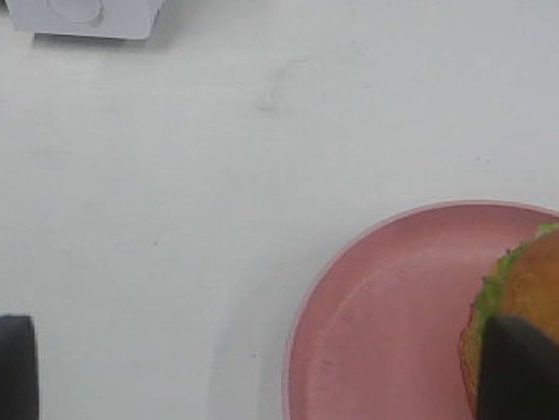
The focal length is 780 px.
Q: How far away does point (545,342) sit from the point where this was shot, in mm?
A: 111 millimetres
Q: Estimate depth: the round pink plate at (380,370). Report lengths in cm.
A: 38.2 centimetres
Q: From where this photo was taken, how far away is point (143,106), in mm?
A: 501 millimetres
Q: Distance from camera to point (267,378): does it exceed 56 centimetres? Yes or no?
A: no
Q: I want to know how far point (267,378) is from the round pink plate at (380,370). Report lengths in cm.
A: 5.5 centimetres
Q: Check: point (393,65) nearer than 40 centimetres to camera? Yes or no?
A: no
